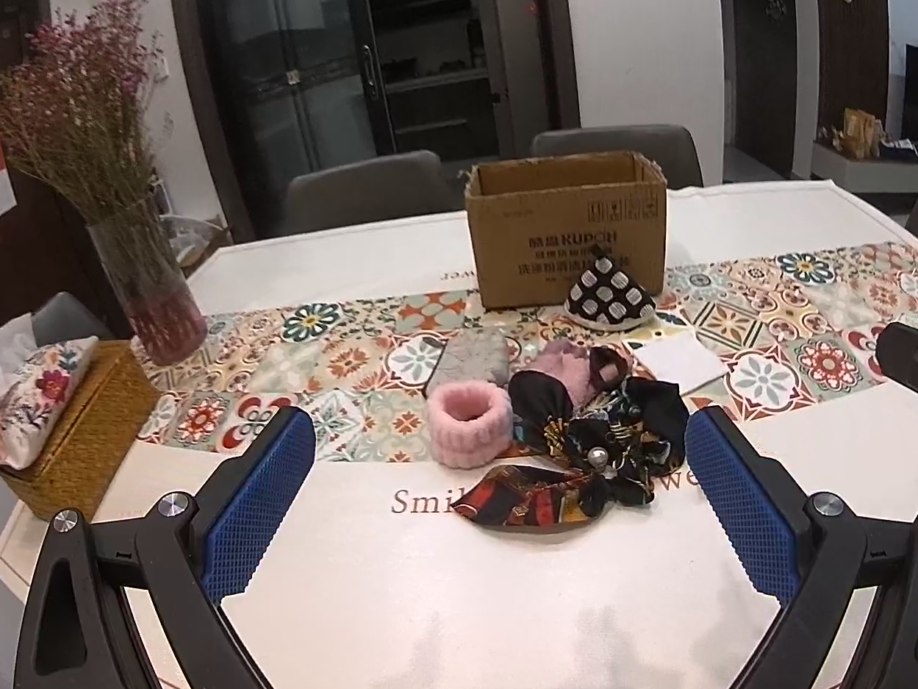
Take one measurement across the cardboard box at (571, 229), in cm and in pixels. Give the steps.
Real span ≈ 22.5 cm
Edges: (471, 238), (665, 221)
Apparent span = √((665 − 471)² + (238 − 221)²) = 195 px
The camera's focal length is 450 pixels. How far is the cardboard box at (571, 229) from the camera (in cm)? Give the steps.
Depth = focal length × real span / apparent span = 450 × 22.5 / 195 = 51.9 cm
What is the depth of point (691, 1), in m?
1.306
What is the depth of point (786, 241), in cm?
62.6
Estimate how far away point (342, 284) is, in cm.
69.0
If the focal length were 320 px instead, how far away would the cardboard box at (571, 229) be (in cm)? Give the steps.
Depth = focal length × real span / apparent span = 320 × 22.5 / 195 = 36.9 cm
